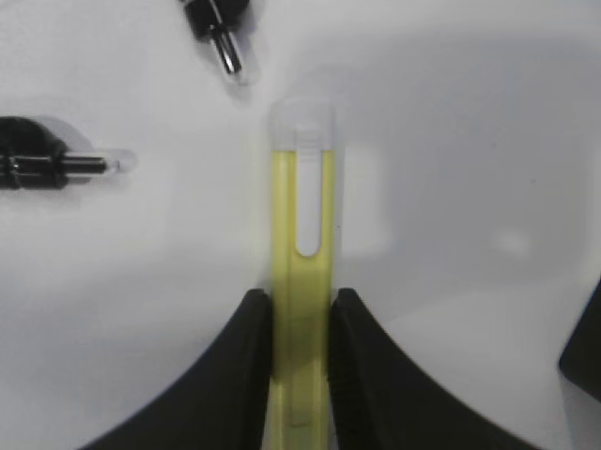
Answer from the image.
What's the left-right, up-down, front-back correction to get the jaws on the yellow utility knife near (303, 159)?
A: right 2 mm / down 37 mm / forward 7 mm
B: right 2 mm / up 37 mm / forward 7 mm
B
